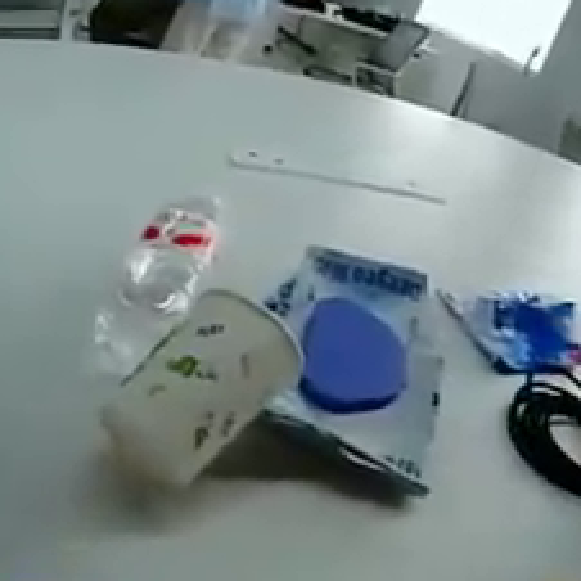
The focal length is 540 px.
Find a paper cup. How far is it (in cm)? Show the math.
Location: (232, 356)
Endpoints: (125, 462), (271, 317)
Apparent size = sqrt((271 - 125)**2 + (462 - 317)**2) = 206 px
True size ~ 9.4 cm
Distance = focal length * true size / apparent size = 540 * 9.4 / 206 = 24.6 cm
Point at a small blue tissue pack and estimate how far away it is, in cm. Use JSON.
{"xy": [528, 330], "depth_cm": 47.4}
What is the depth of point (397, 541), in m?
0.273
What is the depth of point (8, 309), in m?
0.307
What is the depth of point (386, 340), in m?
0.387
